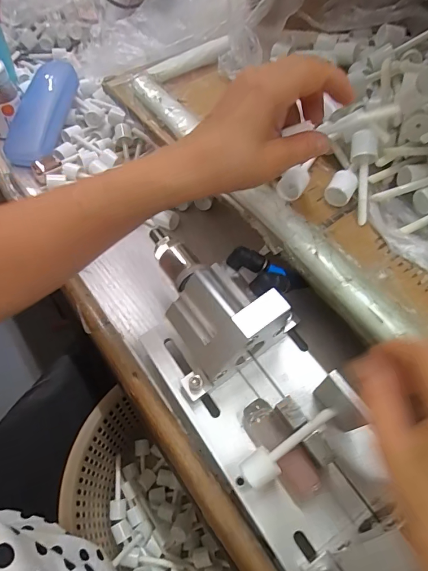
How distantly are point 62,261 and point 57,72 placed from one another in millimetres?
376

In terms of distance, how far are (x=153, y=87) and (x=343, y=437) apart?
1.185 feet

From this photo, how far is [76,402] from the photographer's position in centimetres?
46.0

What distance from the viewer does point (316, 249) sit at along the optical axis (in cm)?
27.1

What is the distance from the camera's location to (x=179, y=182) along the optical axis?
0.733ft

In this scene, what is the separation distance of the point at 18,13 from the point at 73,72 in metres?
0.17

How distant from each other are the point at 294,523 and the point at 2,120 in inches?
21.03

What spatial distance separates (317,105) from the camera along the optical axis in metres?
0.26

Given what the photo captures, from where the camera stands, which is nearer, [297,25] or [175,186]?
[175,186]

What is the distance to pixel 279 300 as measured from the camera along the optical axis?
26.1 centimetres

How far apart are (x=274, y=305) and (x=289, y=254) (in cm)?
4.7

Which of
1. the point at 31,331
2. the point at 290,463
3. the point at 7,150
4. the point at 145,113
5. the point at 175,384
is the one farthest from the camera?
the point at 31,331

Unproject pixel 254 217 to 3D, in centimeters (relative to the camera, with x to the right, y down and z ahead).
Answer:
(3.2, -5.3, 29.5)

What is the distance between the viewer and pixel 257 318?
0.26 meters

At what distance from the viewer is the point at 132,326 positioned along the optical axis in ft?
1.19

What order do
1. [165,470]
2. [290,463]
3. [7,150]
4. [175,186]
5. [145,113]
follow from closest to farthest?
[175,186] → [290,463] → [145,113] → [7,150] → [165,470]

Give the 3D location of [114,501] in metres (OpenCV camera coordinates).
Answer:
(-0.129, 0.282, 0.495)

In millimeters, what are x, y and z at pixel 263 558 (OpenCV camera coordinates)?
(34, 188, 262)

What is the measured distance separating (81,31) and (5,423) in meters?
0.59

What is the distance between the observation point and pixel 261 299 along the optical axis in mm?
262

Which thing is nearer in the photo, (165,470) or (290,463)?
(290,463)

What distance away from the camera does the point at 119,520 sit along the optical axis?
0.48 meters

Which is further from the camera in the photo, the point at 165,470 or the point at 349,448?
the point at 165,470
